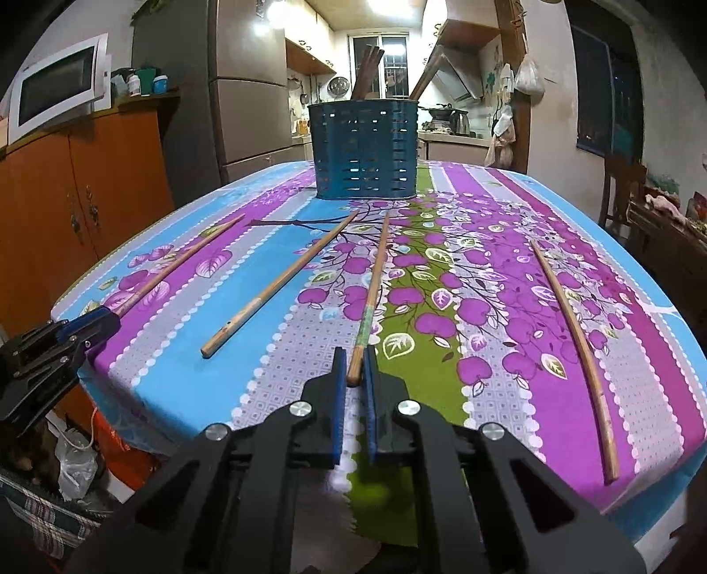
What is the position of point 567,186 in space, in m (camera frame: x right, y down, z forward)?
(1.308, -0.656, 1.193)

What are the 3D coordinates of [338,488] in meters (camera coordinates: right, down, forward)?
(-0.006, 0.074, 0.082)

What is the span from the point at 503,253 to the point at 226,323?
232mm

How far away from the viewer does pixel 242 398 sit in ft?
0.380

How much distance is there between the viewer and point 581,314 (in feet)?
0.482

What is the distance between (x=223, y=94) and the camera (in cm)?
70.0

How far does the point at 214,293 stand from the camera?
193 millimetres

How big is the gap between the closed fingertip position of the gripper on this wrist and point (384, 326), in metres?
0.035

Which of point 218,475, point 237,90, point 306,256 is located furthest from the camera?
point 237,90

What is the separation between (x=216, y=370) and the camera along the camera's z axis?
0.427 feet

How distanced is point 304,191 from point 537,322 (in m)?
0.395

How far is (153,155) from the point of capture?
70.6 centimetres

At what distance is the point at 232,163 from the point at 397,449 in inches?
42.17

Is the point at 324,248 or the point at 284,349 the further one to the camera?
the point at 324,248

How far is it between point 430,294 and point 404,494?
128 mm

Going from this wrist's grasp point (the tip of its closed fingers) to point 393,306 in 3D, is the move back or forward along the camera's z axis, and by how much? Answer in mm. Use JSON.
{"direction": "forward", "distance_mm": 40}

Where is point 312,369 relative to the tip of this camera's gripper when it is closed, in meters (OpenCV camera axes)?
(-0.023, 0.002, 0.002)

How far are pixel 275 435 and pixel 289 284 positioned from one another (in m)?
0.141

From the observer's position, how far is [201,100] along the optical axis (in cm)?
69.4

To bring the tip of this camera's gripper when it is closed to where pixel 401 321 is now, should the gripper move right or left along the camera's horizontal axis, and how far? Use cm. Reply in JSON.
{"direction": "right", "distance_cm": 2.6}

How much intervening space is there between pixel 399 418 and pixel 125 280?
31.8 centimetres

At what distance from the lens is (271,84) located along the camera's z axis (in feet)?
3.127

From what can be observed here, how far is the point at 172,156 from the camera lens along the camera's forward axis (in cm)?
84.3

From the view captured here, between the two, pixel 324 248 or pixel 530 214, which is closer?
pixel 324 248

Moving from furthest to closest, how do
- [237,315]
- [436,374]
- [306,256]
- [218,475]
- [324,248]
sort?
1. [324,248]
2. [306,256]
3. [237,315]
4. [436,374]
5. [218,475]

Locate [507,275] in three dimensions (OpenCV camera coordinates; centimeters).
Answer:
(12.1, -1.3, 19.2)

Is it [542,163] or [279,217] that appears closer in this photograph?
[279,217]
